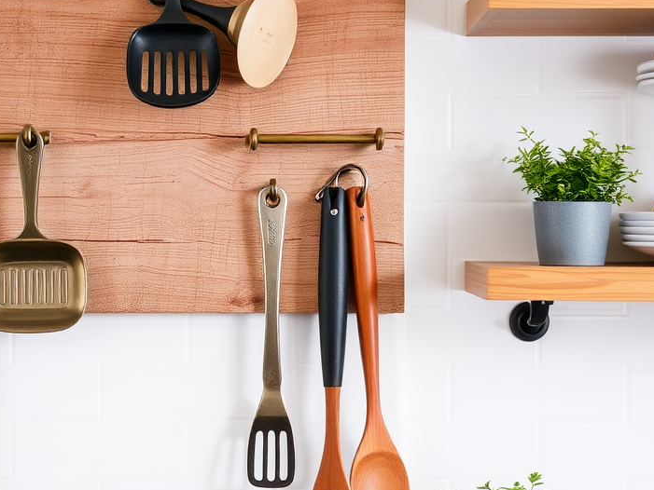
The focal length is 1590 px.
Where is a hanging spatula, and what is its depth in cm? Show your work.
Pixel: (271, 404)
Opposite edges: (271, 484), (273, 180)
Apparent size = √((273 - 271)² + (484 - 180)²) = 304 px
Real size ≈ 24.6 cm
Depth = focal length × real size / apparent size = 1590 × 24.6 / 304 = 128.7 cm
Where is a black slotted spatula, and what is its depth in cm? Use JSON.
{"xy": [173, 35], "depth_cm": 125.5}
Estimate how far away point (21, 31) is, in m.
1.28
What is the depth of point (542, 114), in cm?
131.0
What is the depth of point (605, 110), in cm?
130.9
